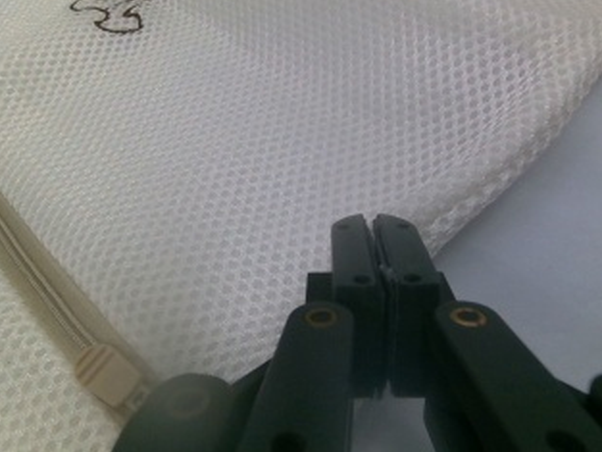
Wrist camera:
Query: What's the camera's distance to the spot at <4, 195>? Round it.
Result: 0.16 m
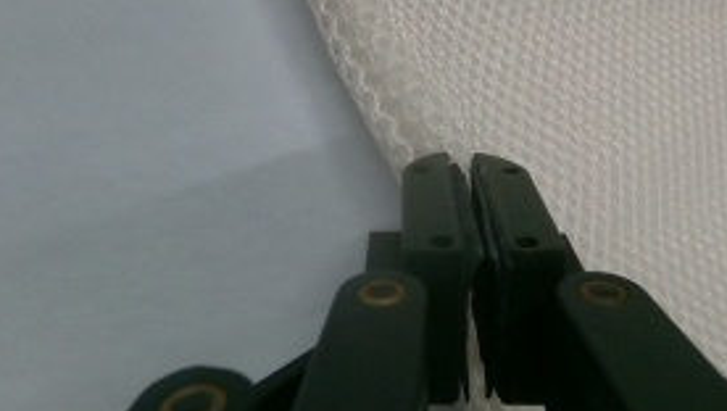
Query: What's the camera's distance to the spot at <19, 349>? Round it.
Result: 0.10 m
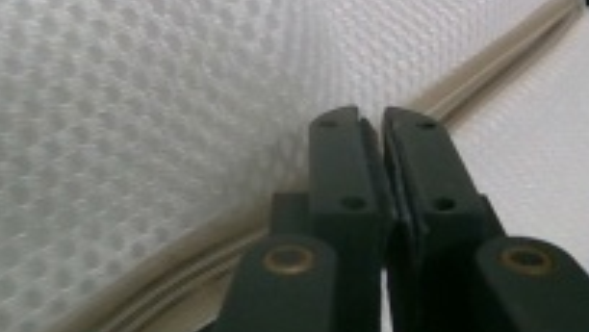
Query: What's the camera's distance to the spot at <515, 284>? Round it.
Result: 0.06 m
